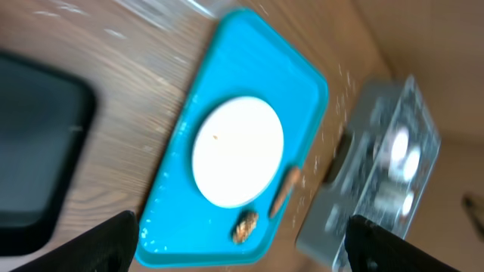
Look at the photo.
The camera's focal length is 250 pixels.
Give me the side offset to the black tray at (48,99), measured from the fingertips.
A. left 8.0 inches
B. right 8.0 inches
A.
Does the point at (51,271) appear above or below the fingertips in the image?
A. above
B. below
B.
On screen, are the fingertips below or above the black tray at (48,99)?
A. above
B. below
B.
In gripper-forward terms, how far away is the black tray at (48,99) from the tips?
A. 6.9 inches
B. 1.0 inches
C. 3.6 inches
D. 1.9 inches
A.
